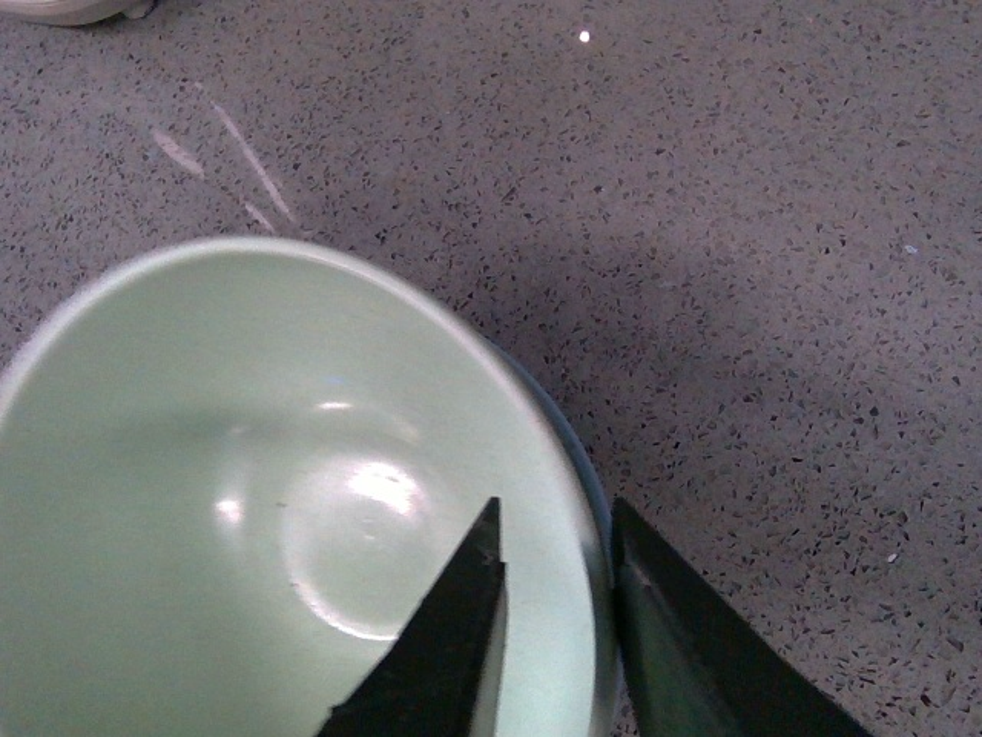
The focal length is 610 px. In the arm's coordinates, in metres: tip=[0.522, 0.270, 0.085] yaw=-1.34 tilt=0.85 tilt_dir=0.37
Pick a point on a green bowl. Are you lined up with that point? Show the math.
Green bowl: at (257, 438)
Spot straight below the gripper: (539, 513)
Gap right in the picture ~ -0.074 m
Gap up in the picture ~ 0.022 m
Picture right, in the arm's axes = (cos(yaw), sin(yaw)) = (cos(-1.34), sin(-1.34)) = (0.229, -0.973)
Picture up, in the arm's axes = (-sin(yaw), cos(yaw)) = (0.973, 0.229)
Move = gap right * picture right + gap up * picture up = -0.074 * (0.229, -0.973) + 0.022 * (0.973, 0.229) = (0.004, 0.077) m
Goal = tip + move = (0.522, 0.270) + (0.004, 0.077) = (0.526, 0.347) m
Distance to move = sqrt(0.004**2 + 0.077**2) = 0.077 m
Lined up (within 0.02 m)? 0.077 >= 0.02, so no
